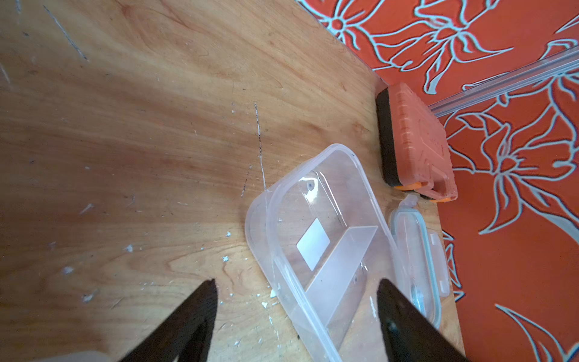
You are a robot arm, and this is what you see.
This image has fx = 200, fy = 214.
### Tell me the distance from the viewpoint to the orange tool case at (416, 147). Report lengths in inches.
14.4 in

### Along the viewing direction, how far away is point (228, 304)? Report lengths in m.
0.161 m

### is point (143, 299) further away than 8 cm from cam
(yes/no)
Yes

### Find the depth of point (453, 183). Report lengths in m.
0.483 m

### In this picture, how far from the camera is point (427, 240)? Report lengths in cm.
43.3 cm

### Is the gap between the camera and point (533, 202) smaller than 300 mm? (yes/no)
No

